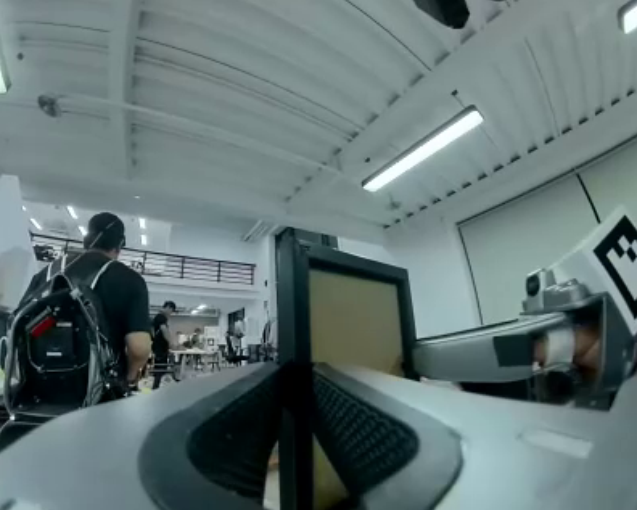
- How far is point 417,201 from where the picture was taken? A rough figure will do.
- 133 in.
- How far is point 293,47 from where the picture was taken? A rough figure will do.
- 49 in.
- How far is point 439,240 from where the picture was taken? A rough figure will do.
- 135 in.
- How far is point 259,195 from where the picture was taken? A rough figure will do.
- 108 in.
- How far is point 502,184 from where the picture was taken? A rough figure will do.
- 108 in.
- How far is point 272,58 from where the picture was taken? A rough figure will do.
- 51 in.
